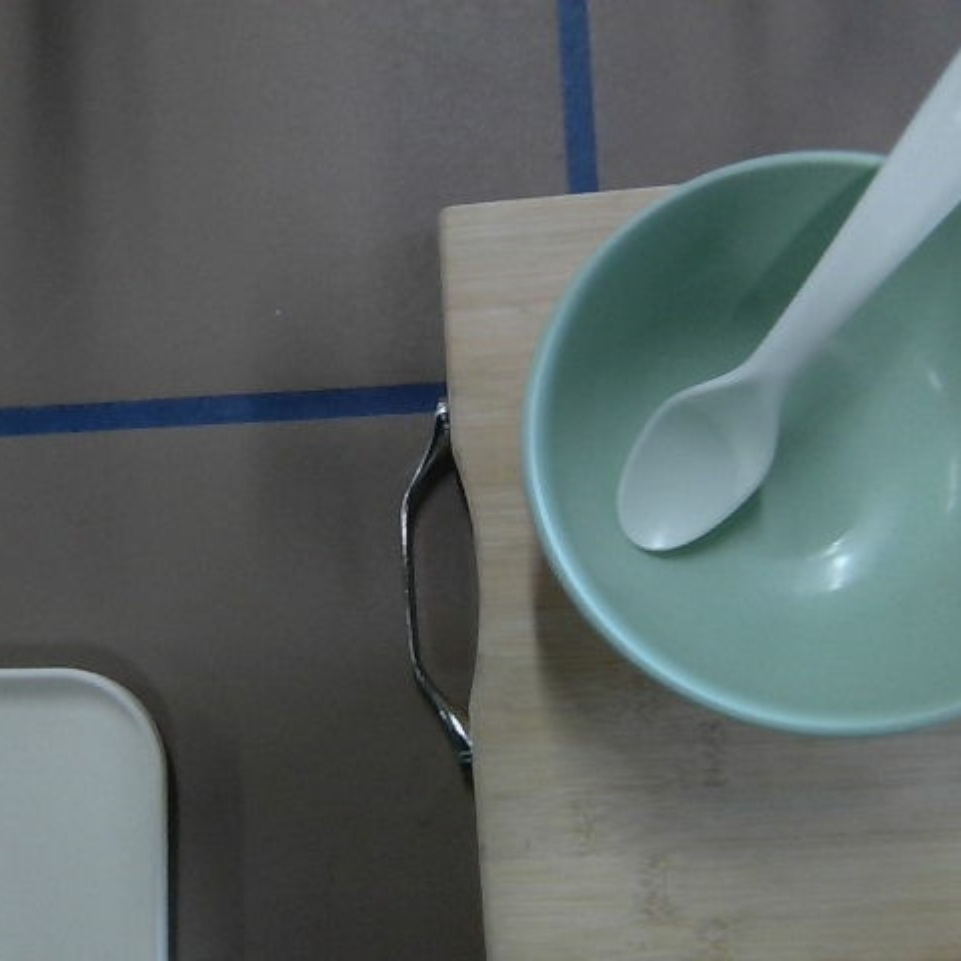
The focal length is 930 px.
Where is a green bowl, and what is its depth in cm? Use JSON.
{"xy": [887, 589], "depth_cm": 24.4}
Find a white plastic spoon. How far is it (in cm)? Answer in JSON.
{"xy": [701, 455], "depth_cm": 25.1}
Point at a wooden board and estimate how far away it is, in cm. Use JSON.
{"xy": [651, 825], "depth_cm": 27.6}
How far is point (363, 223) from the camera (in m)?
0.316
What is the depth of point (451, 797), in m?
0.296
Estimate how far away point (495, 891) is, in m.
0.279
